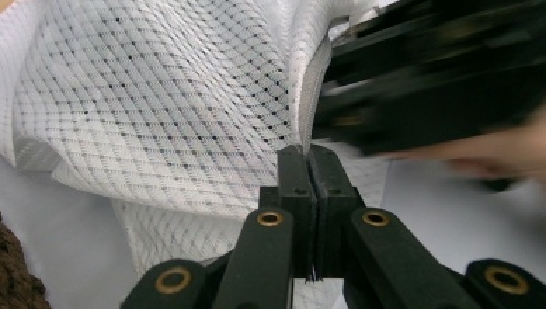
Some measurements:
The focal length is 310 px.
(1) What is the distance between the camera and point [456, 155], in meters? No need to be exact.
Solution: 0.13 m.
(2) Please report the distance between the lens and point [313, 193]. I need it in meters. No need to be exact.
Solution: 0.08 m.
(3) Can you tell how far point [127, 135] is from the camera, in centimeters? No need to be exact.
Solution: 13 cm.
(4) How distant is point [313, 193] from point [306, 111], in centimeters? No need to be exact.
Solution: 4 cm.
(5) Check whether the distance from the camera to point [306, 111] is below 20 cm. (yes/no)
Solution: Yes.
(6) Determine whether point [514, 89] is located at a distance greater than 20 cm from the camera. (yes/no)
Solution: No.
